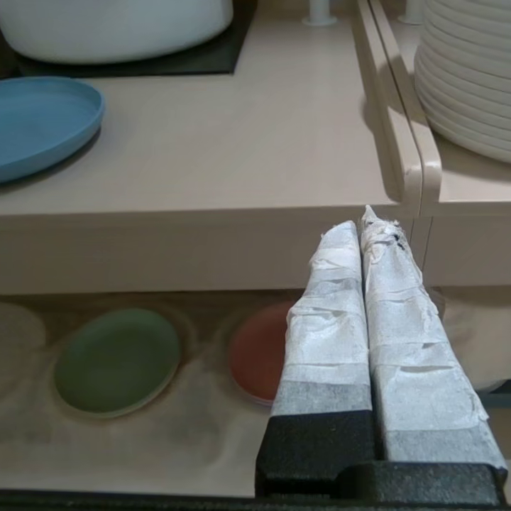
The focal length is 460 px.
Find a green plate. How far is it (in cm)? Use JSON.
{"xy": [119, 359], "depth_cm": 74.7}
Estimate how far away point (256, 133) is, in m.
0.427
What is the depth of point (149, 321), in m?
0.793
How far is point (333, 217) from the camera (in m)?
0.351
